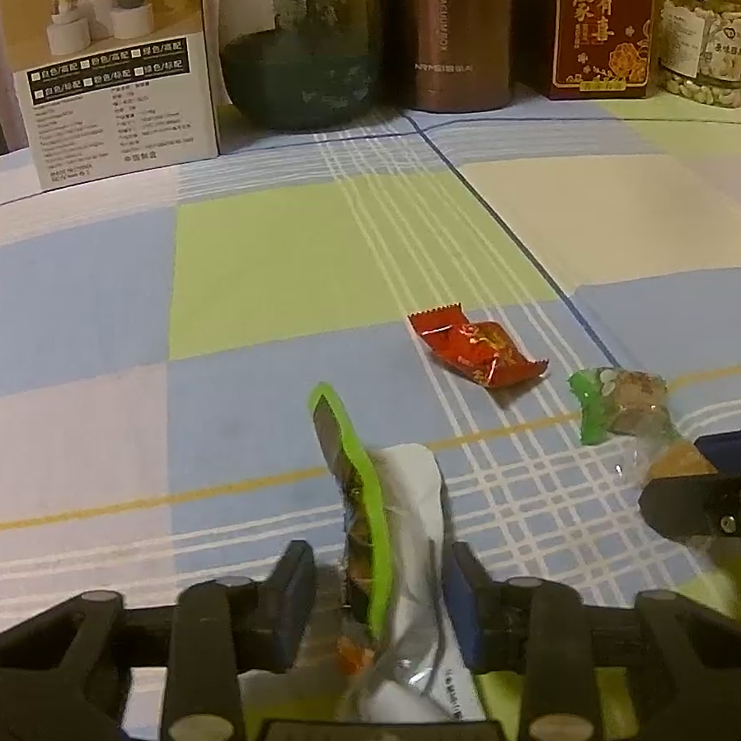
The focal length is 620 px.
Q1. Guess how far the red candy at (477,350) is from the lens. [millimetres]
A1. Its depth is about 225 mm.

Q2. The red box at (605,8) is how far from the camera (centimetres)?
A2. It's 41.4 cm away.

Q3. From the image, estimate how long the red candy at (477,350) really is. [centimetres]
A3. Around 5.5 cm long.

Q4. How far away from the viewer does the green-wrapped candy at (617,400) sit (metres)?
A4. It's about 0.210 m away.

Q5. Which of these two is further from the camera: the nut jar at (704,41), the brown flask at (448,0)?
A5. Probably the nut jar.

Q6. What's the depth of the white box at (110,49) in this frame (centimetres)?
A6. 32.0 cm from the camera.

